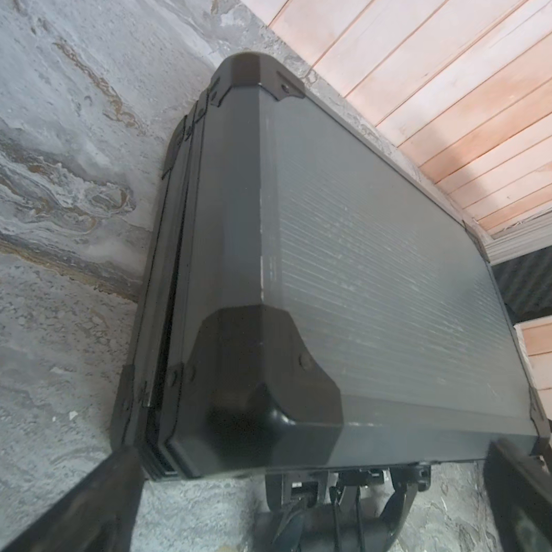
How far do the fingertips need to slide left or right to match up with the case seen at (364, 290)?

The left/right displacement of the case seen at (364, 290) relative to the tool tip is 0.027 meters to the right.

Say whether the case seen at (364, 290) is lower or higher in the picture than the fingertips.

In the picture, the case seen at (364, 290) appears higher than the fingertips.

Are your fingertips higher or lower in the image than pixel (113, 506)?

The fingertips are higher in the image.

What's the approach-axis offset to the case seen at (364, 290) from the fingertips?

Projected onto the approach axis, the distance from the fingertips to the case seen at (364, 290) comes to 0.100 meters.

